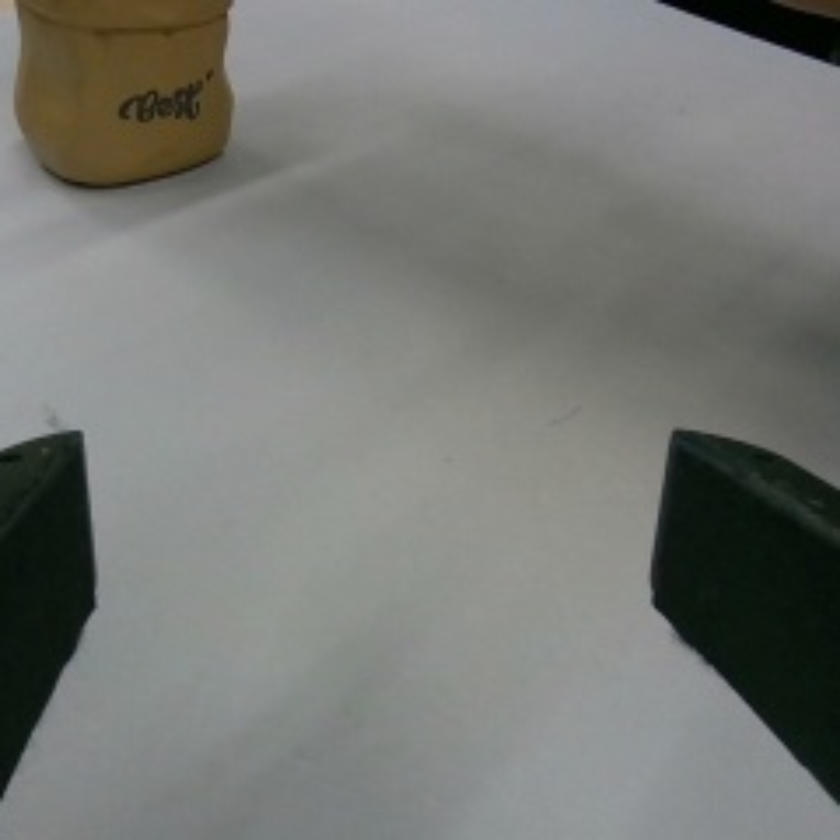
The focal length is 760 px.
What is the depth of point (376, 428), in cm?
22.3
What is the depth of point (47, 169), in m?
0.301
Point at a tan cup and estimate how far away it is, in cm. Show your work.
Location: (120, 75)
Edge pixels: (19, 92), (229, 92)
Span in pixels = 229 - 19 = 210 px
Physical span ~ 7.8 cm
Depth = focal length * physical span / span in pixels = 760 * 7.8 / 210 = 28.2 cm
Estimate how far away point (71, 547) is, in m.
0.091
